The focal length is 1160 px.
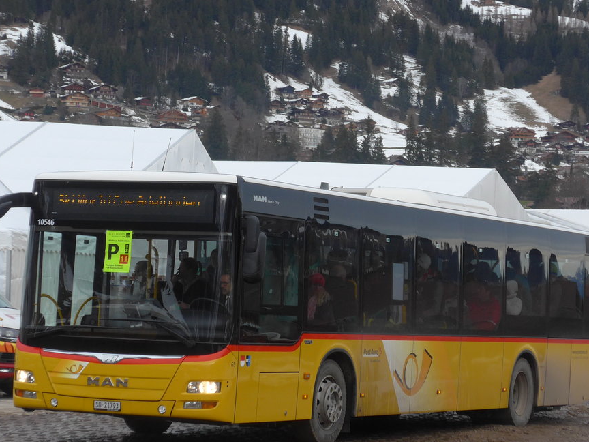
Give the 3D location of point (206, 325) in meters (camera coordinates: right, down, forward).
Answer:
(-0.75, 0.89, 9.88)

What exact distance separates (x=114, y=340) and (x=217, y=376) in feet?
3.15

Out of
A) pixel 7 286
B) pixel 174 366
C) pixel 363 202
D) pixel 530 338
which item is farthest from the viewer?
pixel 7 286

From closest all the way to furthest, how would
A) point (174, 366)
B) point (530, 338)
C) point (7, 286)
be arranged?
point (174, 366) < point (530, 338) < point (7, 286)

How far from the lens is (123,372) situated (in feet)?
32.6

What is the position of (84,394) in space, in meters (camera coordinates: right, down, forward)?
(-1.83, 1.51, 10.08)

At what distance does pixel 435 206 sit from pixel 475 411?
286 centimetres

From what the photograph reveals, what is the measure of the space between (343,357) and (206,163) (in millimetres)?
18712

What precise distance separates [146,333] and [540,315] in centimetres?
700

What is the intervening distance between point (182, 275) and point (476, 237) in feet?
16.8

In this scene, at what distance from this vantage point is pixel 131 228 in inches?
399

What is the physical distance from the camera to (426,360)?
41.8ft

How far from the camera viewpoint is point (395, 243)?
12.4 metres

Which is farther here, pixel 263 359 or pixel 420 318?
pixel 420 318

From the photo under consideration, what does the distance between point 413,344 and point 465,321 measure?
4.14 ft

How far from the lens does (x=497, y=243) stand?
1442 cm

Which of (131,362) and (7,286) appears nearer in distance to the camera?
(131,362)

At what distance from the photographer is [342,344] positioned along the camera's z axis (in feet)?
37.2

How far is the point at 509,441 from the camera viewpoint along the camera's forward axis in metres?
12.8

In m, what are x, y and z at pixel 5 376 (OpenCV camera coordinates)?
(-3.84, 2.07, 15.38)

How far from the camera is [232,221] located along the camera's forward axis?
32.8 feet

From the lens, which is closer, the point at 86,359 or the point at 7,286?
the point at 86,359

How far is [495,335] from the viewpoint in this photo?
1422 cm
